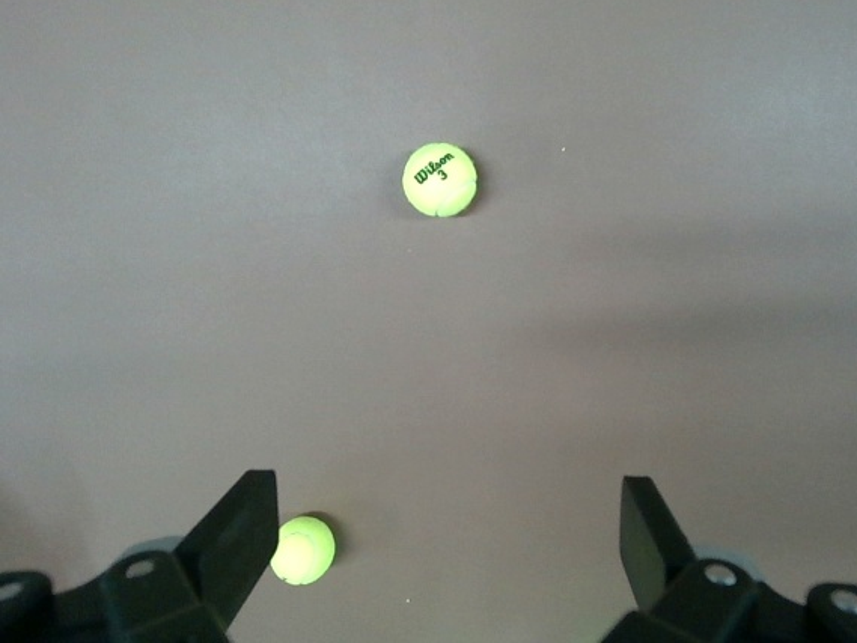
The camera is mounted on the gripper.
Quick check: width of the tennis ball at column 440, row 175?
Around 2.7 inches across.
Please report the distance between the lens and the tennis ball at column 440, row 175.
20.5 inches from the camera.
